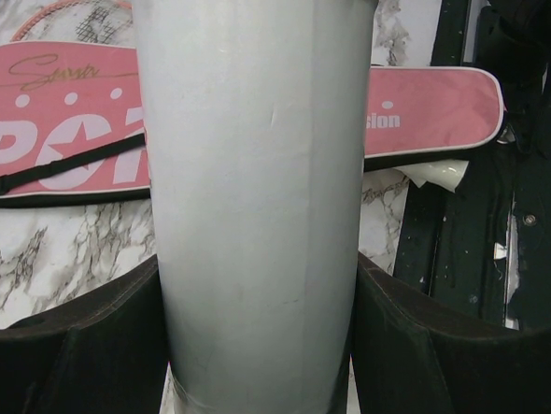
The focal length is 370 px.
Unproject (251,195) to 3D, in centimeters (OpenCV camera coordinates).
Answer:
(-0.5, -0.2, 8.1)

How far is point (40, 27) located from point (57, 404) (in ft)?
2.24

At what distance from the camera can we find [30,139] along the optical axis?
441 mm

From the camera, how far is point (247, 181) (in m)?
0.08

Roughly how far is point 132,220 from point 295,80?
0.36m

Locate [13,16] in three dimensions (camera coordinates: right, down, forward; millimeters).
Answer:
(-428, -311, 597)

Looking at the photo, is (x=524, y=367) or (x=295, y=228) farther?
(x=295, y=228)

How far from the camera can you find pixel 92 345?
0.07 meters

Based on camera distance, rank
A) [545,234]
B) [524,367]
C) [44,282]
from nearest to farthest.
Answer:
[524,367] → [545,234] → [44,282]

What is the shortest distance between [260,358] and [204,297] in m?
0.02

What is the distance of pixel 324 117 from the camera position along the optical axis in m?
0.08

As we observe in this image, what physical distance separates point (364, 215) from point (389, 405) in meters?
0.29

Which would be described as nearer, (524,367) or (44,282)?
(524,367)

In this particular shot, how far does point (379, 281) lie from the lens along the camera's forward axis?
0.344 feet

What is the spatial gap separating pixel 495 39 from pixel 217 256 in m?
0.42

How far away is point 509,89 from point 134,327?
444 mm

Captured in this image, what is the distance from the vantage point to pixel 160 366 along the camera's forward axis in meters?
0.12

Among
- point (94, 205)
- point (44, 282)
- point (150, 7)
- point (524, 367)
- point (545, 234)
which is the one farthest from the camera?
point (94, 205)

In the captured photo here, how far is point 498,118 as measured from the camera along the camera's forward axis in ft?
1.03

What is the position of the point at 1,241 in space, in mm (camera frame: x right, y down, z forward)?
(-312, 39, 413)

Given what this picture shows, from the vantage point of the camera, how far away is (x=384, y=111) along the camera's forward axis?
34.3 cm

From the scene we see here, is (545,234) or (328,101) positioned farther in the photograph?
(545,234)

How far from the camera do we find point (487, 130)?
0.31 metres
